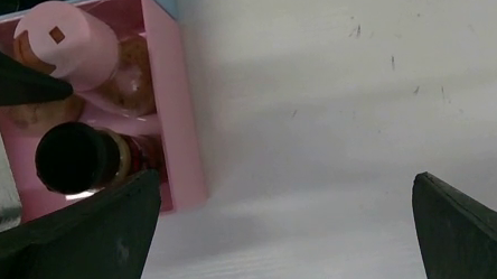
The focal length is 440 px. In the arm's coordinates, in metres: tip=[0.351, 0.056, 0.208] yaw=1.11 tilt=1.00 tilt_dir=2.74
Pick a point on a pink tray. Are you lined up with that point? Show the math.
Pink tray: at (132, 11)
Going straight down, the gripper lands at: (319, 182)
Error right in the picture ≈ -0.131 m
Error up in the picture ≈ 0.120 m
Picture right, in the arm's axes = (cos(yaw), sin(yaw)) = (cos(1.11), sin(1.11)) = (0.445, 0.896)
Picture up, in the arm's axes = (-sin(yaw), cos(yaw)) = (-0.896, 0.445)
Move = error right * picture right + error up * picture up = -0.131 * (0.445, 0.896) + 0.120 * (-0.896, 0.445) = (-0.166, -0.064) m
New position = tip + move = (0.351, 0.056) + (-0.166, -0.064) = (0.185, -0.008) m
Distance to move = sqrt((-0.166)^2 + (-0.064)^2) = 0.178 m
Lined up (within 0.02 m)? 0.178 >= 0.02, so no
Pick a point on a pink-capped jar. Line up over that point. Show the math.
Pink-capped jar: at (63, 42)
Going straight down, the gripper lands at: (319, 182)
Error right in the picture ≈ -0.138 m
Error up in the picture ≈ 0.078 m
Picture right, in the arm's axes = (cos(yaw), sin(yaw)) = (cos(1.11), sin(1.11)) = (0.445, 0.896)
Picture up, in the arm's axes = (-sin(yaw), cos(yaw)) = (-0.896, 0.445)
Move = error right * picture right + error up * picture up = -0.138 * (0.445, 0.896) + 0.078 * (-0.896, 0.445) = (-0.131, -0.089) m
New position = tip + move = (0.351, 0.056) + (-0.131, -0.089) = (0.220, -0.033) m
Distance to move = sqrt((-0.131)^2 + (-0.089)^2) = 0.158 m
Lined up before moving (within 0.02 m)? 0.158 >= 0.02, so no
